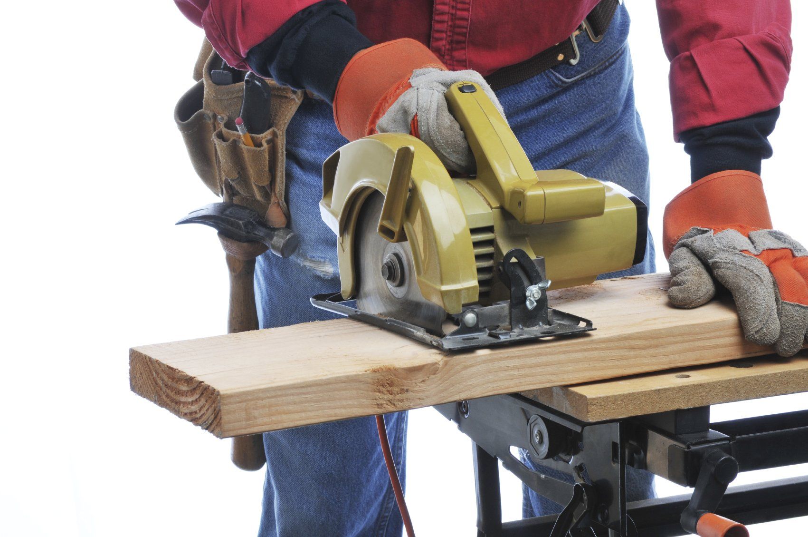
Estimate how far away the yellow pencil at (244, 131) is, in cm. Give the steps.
Edge pixels: (237, 117), (250, 147)
Real size parallel to the image plane ≈ 3.1 cm
Apparent size = sqrt((250 - 237)^2 + (147 - 117)^2) = 33 px
Focal length ≈ 3230 px
Depth = focal length * real size / apparent size = 3230 * 3.1 / 33 = 303.4 cm
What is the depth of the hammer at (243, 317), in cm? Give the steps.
Edge pixels: (202, 206), (263, 465)
Real size parallel to the image plane ≈ 26.0 cm
Apparent size = sqrt((263 - 202)^2 + (465 - 206)^2) = 266 px
Depth = focal length * real size / apparent size = 3230 * 26.0 / 266 = 315.7 cm
